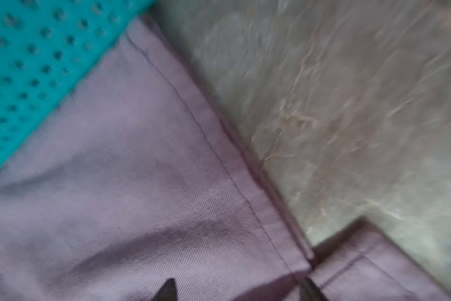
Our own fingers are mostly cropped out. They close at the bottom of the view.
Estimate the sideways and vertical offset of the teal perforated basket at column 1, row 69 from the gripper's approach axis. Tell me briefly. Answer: Go 104 mm to the left and 83 mm up.
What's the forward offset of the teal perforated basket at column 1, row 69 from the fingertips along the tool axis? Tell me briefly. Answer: 45 mm forward.
